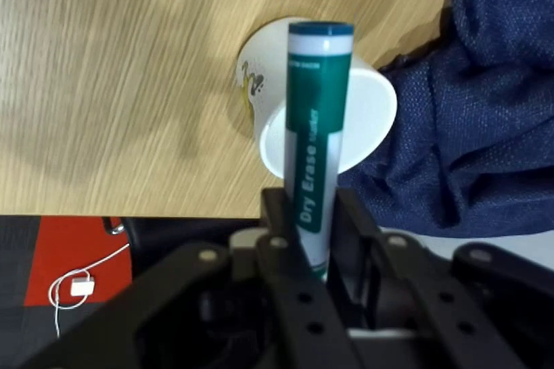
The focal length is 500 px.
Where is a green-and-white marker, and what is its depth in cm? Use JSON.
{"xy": [315, 138], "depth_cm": 14.4}
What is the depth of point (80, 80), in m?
0.339
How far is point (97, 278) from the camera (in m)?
1.645
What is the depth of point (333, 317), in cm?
9.2
